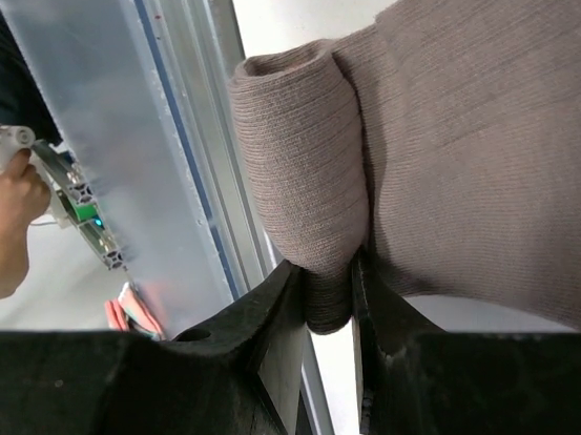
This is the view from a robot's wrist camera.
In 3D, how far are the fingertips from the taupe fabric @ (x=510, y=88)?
85 millimeters
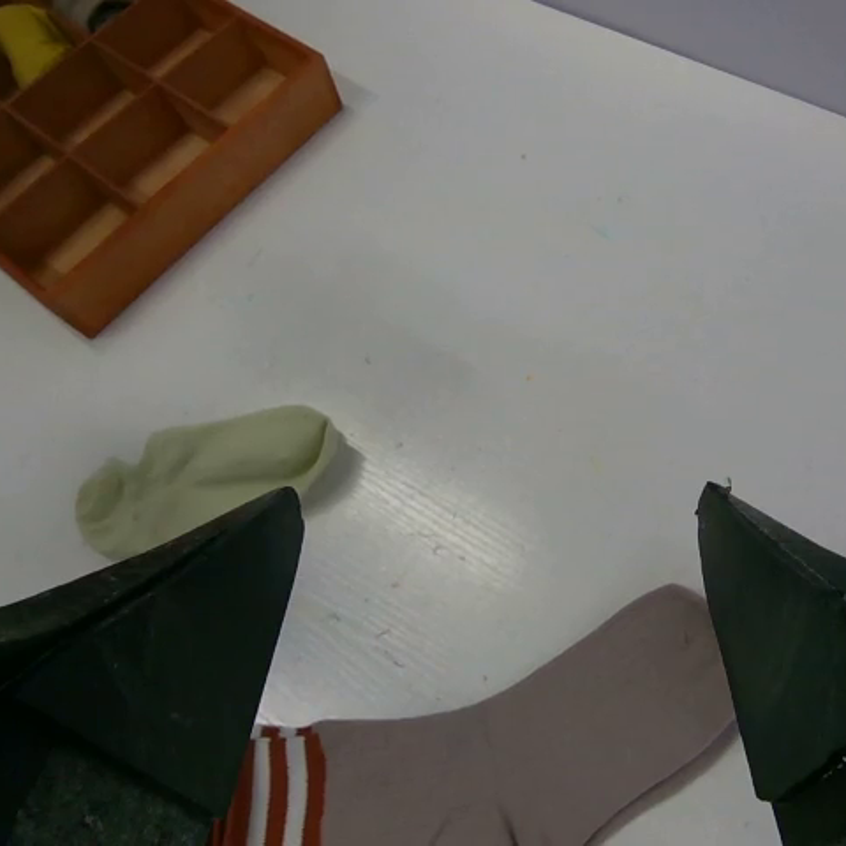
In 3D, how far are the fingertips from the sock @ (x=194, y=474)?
331 millimeters
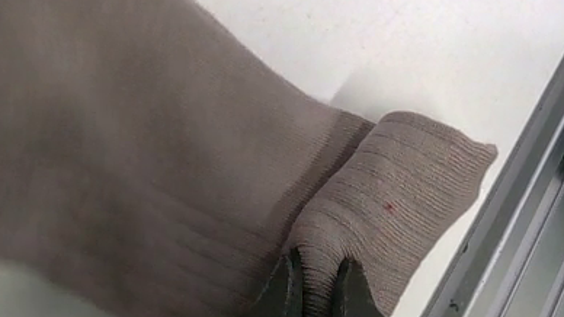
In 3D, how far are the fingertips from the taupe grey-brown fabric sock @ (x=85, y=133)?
67 millimeters
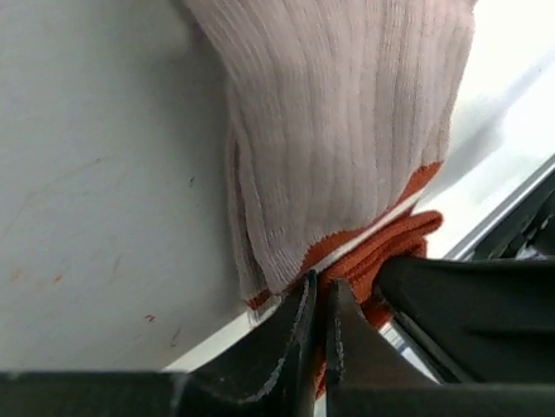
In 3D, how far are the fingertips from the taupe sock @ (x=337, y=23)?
84 millimeters
